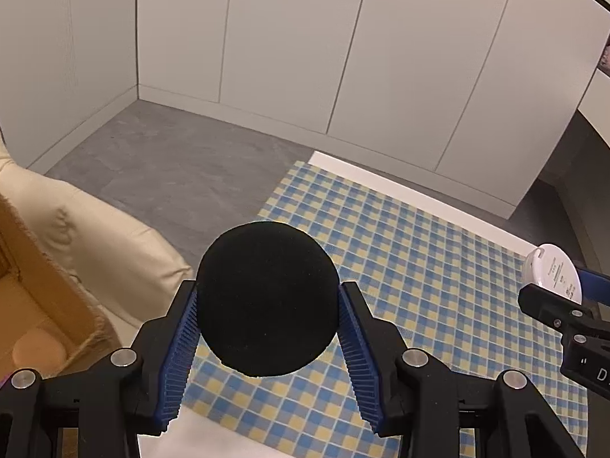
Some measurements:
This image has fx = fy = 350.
the black round sponge-like puff span across (cm) = 4.4
the black round sponge-like puff depth (cm) = 10.5
